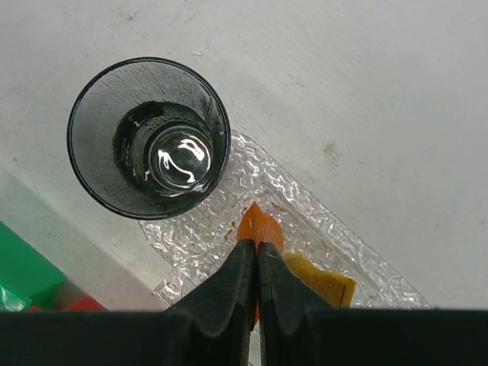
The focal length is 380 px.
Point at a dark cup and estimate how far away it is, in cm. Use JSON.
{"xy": [148, 129], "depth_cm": 25.8}
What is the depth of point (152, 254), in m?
0.302
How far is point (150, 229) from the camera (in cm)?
30.1
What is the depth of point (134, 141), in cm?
25.3
